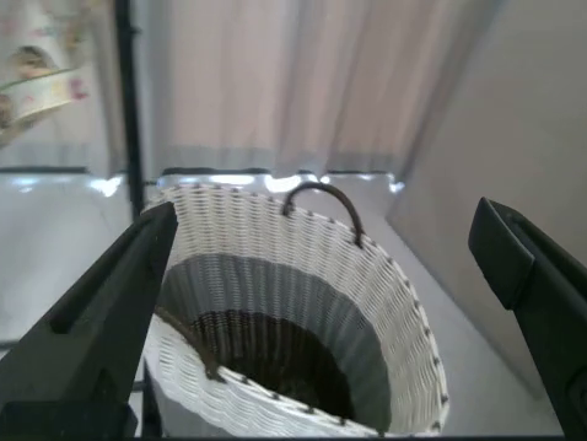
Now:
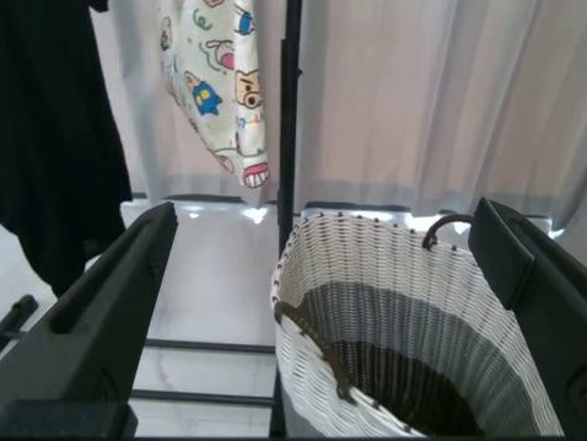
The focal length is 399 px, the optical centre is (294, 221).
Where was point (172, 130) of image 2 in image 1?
out of view
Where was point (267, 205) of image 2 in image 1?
[119, 175]
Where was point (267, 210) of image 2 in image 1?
[119, 180]
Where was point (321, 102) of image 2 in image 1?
[170, 61]
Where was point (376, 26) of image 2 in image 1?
out of view
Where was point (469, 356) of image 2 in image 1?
[329, 310]
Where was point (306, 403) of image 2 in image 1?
[176, 387]
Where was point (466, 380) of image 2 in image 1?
[327, 331]
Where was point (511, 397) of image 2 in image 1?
[364, 341]
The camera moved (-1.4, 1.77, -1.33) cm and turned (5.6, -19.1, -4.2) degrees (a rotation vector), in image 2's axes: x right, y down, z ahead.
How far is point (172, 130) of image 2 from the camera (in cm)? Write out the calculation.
Same point in image 1: out of view, so can't triangulate
Depth by eye: about 150.4 cm
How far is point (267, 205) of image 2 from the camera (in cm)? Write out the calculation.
Same point in image 1: (119, 175)
Lens distortion: small
With the camera's turn undone = (119, 175) rotated by (-5.6, 19.1, 4.2) degrees = (265, 210)
Disparity in y = 210 - 205 = 5 px, too small to triangulate
Depth by eye: about 155.4 cm
